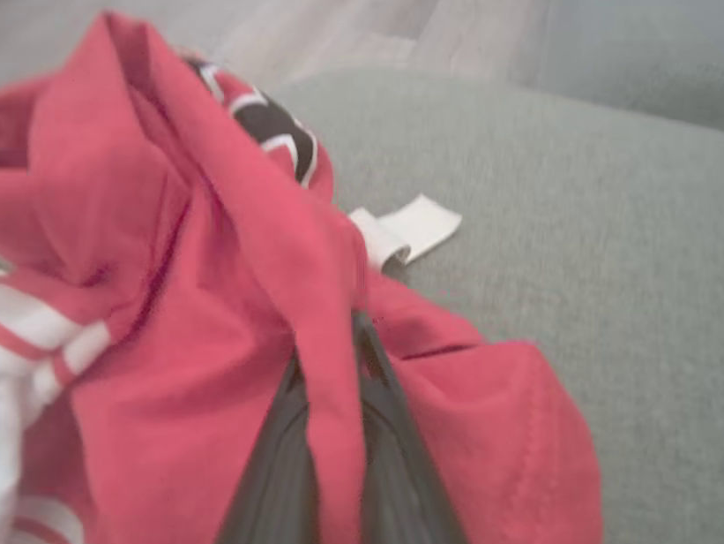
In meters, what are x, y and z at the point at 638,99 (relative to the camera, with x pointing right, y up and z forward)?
(0.240, 0.149, 0.385)

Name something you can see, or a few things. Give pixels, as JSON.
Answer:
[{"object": "crumpled red cloth garment", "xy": [187, 304]}]

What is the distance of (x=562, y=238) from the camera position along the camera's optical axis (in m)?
0.178

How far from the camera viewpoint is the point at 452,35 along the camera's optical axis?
1045 mm

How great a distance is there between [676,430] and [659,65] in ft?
1.192

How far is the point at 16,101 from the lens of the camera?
0.118m

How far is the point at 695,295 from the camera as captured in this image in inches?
6.32

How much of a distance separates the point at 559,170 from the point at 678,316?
0.274 ft

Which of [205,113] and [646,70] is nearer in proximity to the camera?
[205,113]

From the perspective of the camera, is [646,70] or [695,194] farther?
[646,70]

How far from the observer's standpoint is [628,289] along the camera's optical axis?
0.162 m

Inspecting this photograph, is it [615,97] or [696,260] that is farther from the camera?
[615,97]

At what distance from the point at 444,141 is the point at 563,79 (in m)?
0.361

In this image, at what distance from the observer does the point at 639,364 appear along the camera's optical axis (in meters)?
0.143

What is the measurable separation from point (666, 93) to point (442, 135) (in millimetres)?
271

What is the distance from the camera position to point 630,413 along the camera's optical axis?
133 mm

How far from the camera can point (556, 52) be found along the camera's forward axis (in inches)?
22.25

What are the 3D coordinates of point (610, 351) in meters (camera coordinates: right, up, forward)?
(0.083, -0.026, 0.146)
